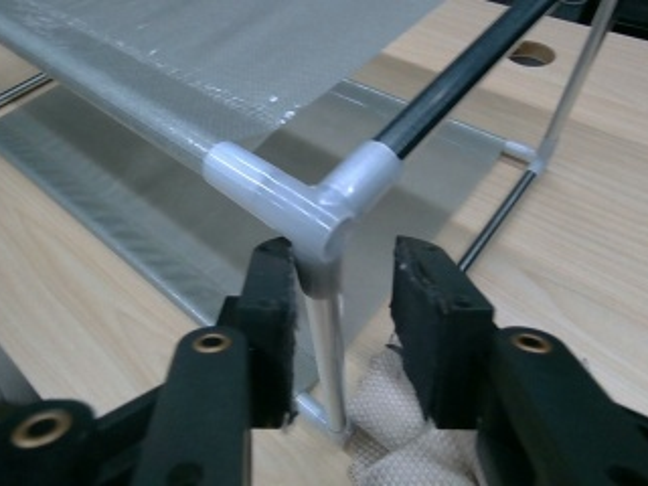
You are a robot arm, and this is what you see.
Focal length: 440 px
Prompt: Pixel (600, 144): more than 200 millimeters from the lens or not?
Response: Yep.

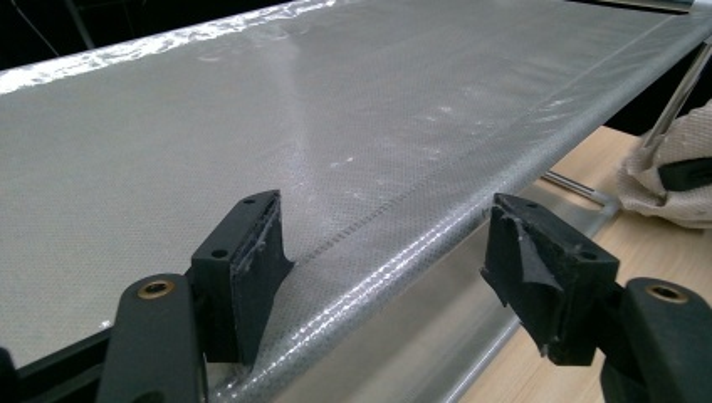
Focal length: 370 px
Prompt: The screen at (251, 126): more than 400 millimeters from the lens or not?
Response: Nope.

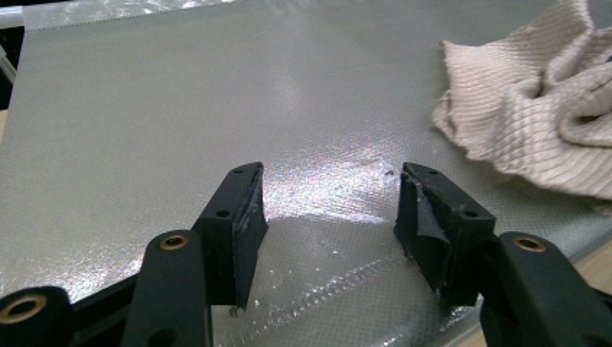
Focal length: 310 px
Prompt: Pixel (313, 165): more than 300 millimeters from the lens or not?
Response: Nope.

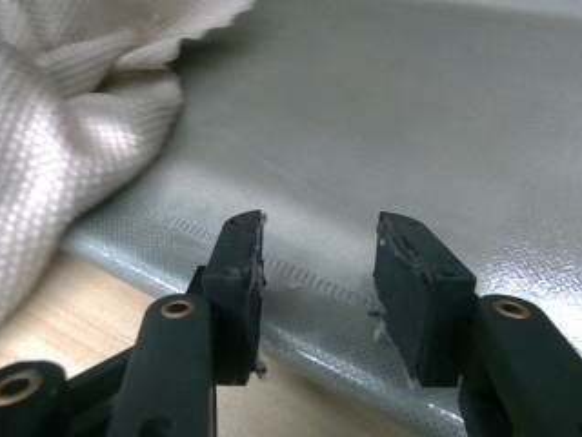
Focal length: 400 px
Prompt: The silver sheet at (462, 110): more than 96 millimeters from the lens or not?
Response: Yep.

